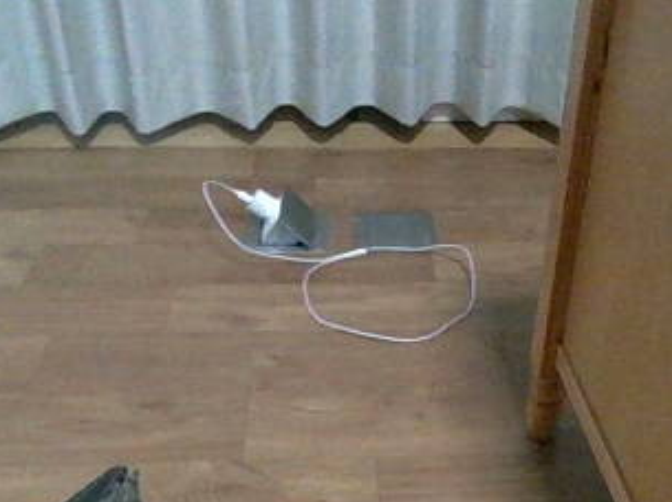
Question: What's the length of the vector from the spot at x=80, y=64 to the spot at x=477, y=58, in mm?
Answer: approximately 695 mm

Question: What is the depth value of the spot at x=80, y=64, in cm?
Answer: approximately 158.7 cm

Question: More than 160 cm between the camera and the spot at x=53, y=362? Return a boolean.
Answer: false

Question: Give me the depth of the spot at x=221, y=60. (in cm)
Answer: approximately 159.9 cm

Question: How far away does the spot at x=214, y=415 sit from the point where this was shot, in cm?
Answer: approximately 97.2 cm

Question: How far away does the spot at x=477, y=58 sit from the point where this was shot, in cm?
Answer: approximately 161.2 cm

